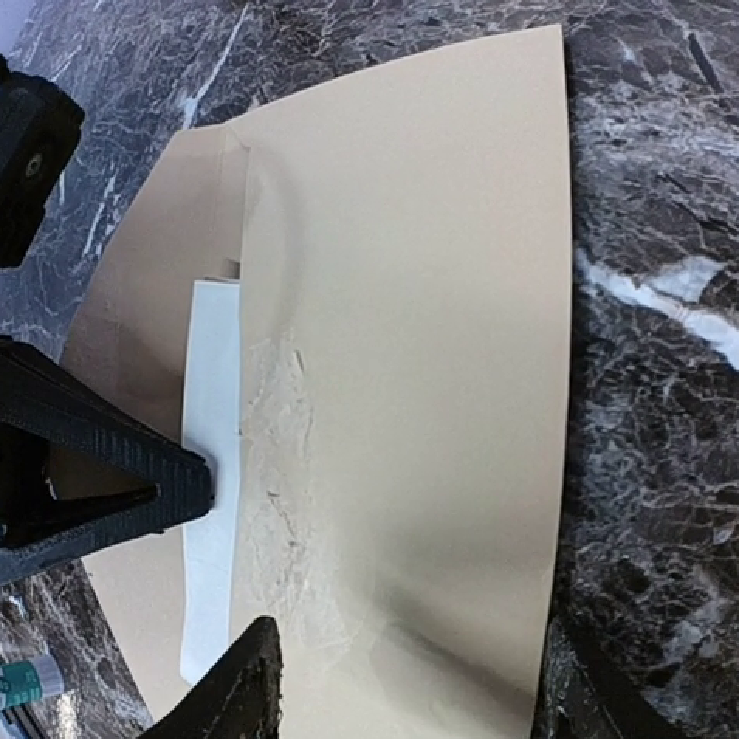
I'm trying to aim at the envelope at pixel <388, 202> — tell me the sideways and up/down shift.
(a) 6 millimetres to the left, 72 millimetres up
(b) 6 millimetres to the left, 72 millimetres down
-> a
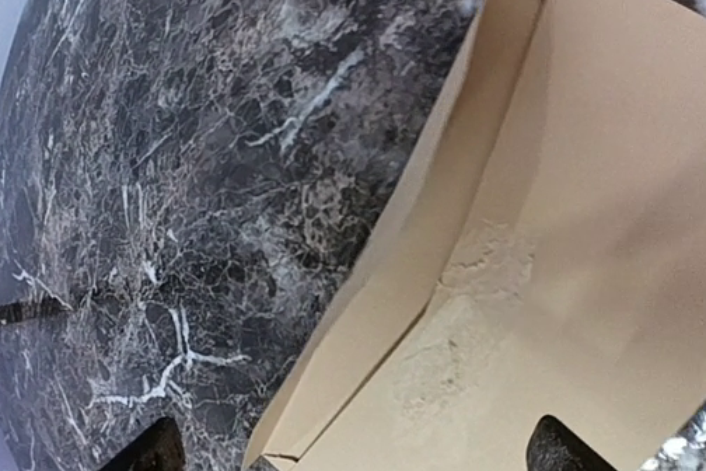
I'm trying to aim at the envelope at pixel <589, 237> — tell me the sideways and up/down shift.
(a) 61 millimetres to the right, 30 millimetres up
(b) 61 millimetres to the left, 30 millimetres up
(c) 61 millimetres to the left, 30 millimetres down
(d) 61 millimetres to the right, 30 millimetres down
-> a
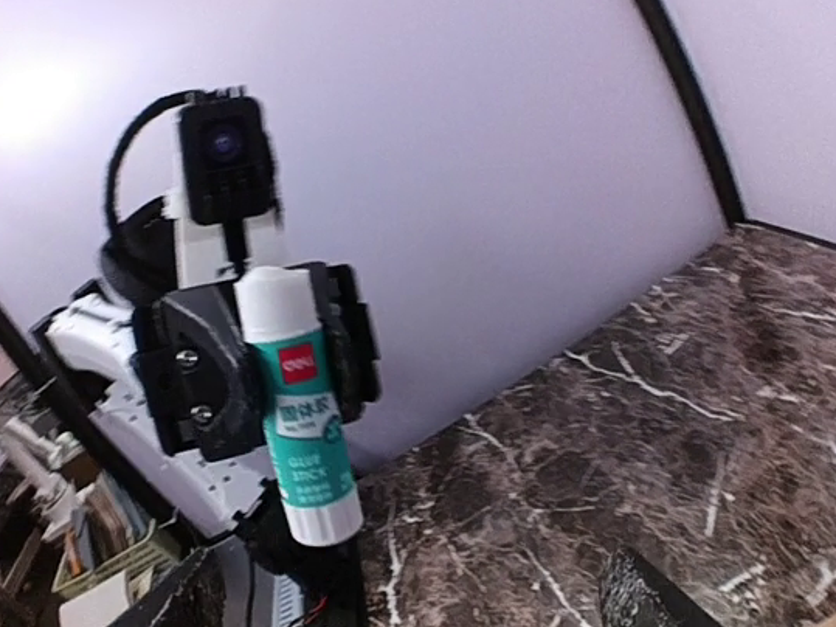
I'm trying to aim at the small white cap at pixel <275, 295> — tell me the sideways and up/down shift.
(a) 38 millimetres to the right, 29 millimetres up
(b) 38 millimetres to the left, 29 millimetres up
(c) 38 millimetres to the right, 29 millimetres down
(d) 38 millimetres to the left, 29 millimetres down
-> b
